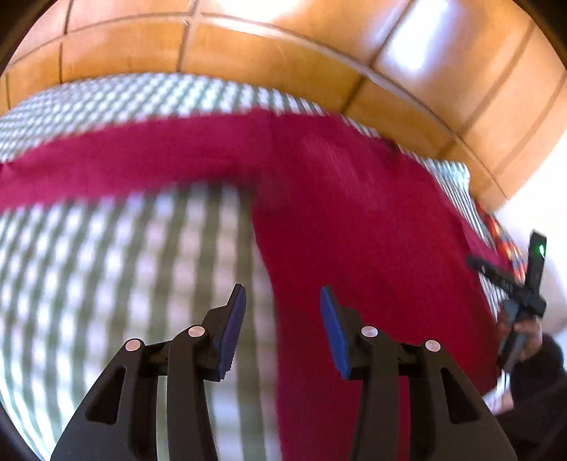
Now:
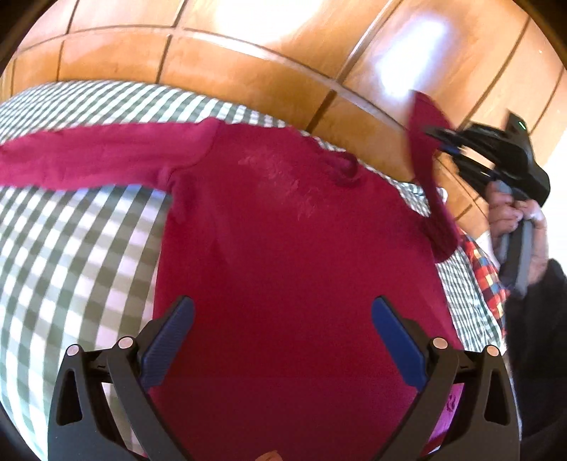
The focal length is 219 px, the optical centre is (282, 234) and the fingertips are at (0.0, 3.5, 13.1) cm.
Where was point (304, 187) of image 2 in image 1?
[362, 177]
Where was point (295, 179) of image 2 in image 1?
[352, 168]
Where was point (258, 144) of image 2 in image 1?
[312, 134]
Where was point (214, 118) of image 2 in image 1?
[259, 107]
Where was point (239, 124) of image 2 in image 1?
[286, 113]
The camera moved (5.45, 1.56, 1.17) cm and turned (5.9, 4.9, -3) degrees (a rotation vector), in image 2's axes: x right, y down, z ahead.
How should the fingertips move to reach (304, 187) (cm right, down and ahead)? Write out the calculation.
In image 1: (362, 177)
Lens distortion: too large to triangulate
Estimated depth ≈ 26.1 cm
Right of the camera = (x - centre x) · depth / focal length = (304 - 282) · 26.1 / 219 = 2.6 cm
Down from the camera = (y - centre y) · depth / focal length = (187 - 234) · 26.1 / 219 = -5.6 cm
Offset = (right, down, depth) - fingertips = (2.6, -5.6, 26.1) - (0.0, 3.5, 13.1) = (2.6, -9.1, 13.0) cm
Is that point where the fingertips would close? no
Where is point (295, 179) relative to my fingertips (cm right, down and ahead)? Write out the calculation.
In image 1: (352, 168)
Lens distortion: too large to triangulate
Estimated depth ≈ 26.3 cm
Right of the camera ≈ 1.5 cm
Down from the camera ≈ -6.8 cm
Offset = (right, down, depth) - fingertips = (1.5, -6.8, 26.3) - (0.0, 3.5, 13.1) = (1.5, -10.3, 13.2) cm
Is that point where the fingertips would close? no
